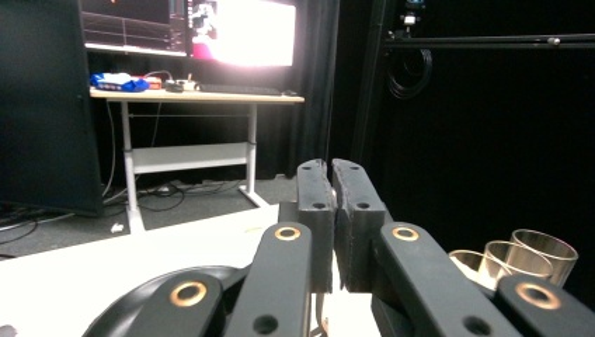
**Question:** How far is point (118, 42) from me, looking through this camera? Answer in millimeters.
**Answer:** Roughly 1448 millimeters.

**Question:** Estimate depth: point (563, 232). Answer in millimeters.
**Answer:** Roughly 979 millimeters.

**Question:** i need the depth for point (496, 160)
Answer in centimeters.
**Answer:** Roughly 113.2 centimeters.

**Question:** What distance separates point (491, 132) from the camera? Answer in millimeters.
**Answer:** Roughly 1137 millimeters.

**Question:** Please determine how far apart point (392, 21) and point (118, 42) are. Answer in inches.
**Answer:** Roughly 50.8 inches.

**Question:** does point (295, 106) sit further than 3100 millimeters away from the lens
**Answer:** No.

